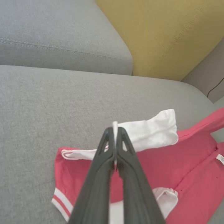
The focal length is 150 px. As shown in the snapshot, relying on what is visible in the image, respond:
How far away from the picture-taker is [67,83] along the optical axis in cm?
31.9

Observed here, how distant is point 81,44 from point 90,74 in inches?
6.93

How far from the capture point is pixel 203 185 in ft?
0.970

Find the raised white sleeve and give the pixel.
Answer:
[152,132]

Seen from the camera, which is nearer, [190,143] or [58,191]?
[58,191]

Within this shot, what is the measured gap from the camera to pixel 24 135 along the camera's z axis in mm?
208

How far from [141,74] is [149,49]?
0.110 meters

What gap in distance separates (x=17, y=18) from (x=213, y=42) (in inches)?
29.58

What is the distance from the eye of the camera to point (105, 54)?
55.7cm

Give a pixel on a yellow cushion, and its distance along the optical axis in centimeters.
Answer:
[164, 34], 59.9 centimeters

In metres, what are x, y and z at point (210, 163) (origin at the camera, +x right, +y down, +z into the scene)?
(0.227, 0.120, 0.339)

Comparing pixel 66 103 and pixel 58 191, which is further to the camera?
pixel 66 103

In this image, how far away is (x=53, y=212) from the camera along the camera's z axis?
6.56 inches

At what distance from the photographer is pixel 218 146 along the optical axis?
0.397m

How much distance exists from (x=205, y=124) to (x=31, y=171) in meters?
0.353

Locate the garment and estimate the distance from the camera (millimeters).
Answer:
[183, 161], 307 millimeters

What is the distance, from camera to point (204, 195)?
0.281 metres

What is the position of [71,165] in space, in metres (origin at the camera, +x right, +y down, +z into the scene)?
(-0.055, 0.072, 0.201)

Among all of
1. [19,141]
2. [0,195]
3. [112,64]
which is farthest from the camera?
[112,64]

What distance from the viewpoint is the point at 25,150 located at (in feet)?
0.642
